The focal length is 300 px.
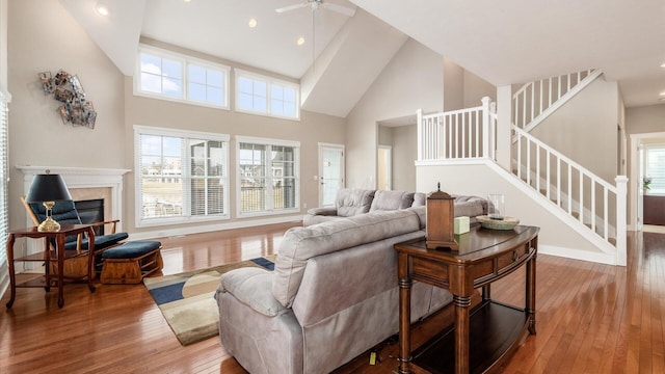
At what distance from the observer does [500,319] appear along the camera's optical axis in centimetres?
213

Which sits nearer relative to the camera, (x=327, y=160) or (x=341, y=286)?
(x=341, y=286)

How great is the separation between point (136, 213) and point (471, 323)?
18.4 ft

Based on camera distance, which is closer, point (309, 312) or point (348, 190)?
point (309, 312)

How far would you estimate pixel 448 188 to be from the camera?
5.43m

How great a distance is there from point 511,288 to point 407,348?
1.91 m

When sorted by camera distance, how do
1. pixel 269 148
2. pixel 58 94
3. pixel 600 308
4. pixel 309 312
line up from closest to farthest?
pixel 309 312 < pixel 600 308 < pixel 58 94 < pixel 269 148

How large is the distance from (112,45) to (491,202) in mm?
5788

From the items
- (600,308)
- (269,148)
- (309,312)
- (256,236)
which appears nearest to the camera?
(309,312)

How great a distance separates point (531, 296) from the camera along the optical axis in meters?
2.15

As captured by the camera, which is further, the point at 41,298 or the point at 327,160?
the point at 327,160

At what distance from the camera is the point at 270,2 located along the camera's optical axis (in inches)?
220

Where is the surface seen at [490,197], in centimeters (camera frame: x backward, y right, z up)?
(-236, 125, -9)

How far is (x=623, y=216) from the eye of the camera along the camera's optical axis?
3.77 meters

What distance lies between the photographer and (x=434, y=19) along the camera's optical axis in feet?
9.84

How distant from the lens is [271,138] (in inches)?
282

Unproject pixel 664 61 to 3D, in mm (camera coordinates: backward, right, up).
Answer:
(-3818, 4229, 1595)

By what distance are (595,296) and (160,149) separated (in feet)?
21.9

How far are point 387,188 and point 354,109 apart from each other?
246cm

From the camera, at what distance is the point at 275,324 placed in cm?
150

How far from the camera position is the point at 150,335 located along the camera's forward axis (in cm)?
219

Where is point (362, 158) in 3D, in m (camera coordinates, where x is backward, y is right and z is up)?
(-8.37, 0.83, 0.80)

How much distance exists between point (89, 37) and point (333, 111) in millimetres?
5262
